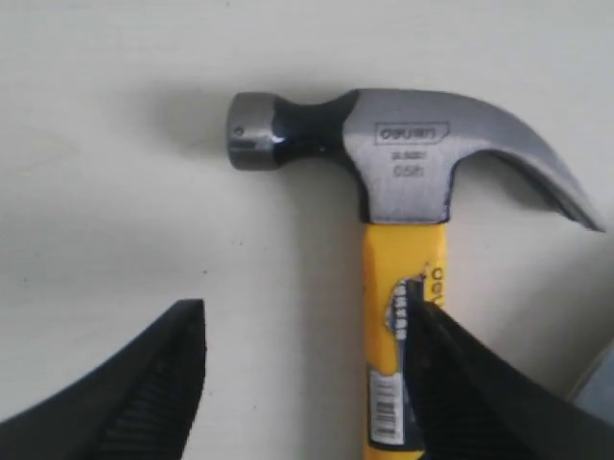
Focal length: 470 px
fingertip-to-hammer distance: 2.2 inches
